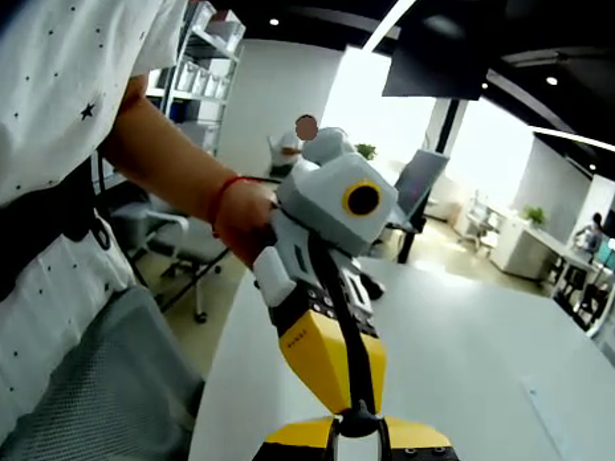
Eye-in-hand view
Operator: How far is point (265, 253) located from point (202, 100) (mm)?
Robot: Somewhere around 2583 millimetres.
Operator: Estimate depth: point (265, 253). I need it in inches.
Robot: About 6.3 inches.
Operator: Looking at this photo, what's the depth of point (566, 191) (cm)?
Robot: Roughly 412.3 centimetres from the viewpoint.
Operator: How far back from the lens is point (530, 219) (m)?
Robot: Around 3.353 metres.
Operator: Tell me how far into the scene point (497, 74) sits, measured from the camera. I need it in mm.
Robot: Its depth is about 2913 millimetres.
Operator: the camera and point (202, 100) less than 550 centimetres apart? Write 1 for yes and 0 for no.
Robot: 1
